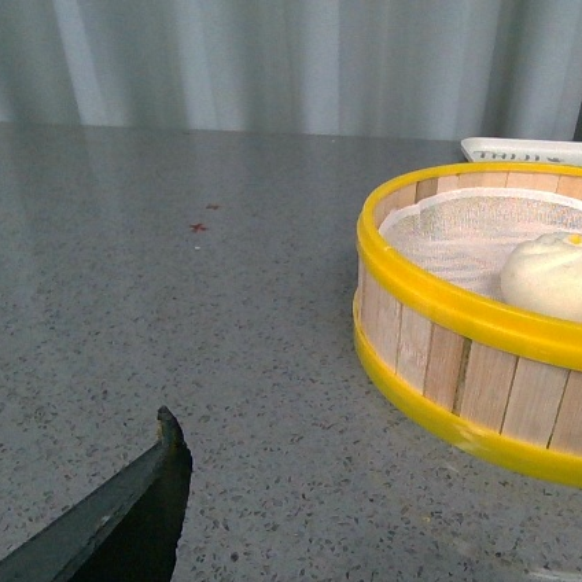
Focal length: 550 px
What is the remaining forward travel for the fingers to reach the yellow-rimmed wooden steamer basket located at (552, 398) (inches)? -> 3.1 inches along the approach axis.
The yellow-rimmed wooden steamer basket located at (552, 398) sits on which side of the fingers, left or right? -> The answer is right.
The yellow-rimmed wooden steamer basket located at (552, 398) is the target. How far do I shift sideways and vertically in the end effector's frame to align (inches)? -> Move the gripper 2.3 inches right and 1.8 inches down.
